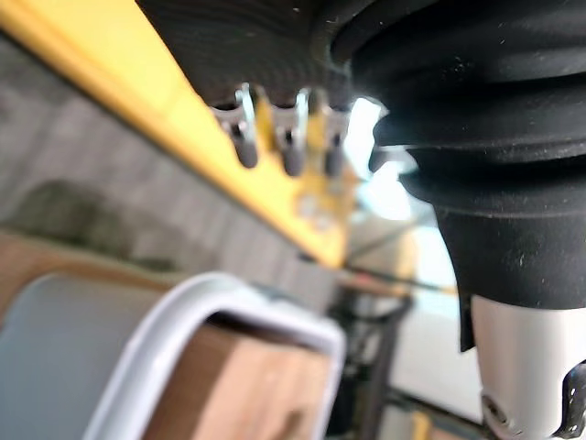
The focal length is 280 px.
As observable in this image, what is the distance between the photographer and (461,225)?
0.073 m

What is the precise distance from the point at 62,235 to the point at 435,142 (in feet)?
2.232

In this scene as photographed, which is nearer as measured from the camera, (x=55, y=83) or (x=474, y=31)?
(x=474, y=31)

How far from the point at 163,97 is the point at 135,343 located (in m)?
0.395

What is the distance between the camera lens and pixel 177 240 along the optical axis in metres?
0.751

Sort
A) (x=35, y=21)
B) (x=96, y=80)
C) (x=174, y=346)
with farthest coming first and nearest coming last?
(x=96, y=80) → (x=35, y=21) → (x=174, y=346)

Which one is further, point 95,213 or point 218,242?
point 218,242

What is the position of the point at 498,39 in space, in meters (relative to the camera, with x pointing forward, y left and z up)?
(0.045, -0.031, 0.030)

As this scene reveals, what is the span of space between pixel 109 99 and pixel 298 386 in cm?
49.7

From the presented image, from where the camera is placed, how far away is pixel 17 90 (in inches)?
17.40

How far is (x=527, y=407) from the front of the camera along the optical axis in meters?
0.084

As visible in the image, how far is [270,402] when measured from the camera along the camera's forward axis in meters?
0.287

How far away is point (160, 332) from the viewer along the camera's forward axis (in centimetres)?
20.1

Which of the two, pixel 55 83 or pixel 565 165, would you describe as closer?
pixel 565 165

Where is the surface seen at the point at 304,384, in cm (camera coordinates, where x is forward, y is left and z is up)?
(37.6, -0.1, -21.1)

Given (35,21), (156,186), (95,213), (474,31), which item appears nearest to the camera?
(474,31)

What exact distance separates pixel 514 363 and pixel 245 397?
0.756 ft

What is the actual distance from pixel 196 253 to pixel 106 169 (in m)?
0.321

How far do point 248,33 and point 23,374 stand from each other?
0.394 meters

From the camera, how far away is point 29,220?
0.483 m

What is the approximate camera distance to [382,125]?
0.068 metres

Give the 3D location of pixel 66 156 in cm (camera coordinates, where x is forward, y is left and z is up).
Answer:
(51.4, 44.3, 13.4)

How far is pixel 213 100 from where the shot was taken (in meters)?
0.102
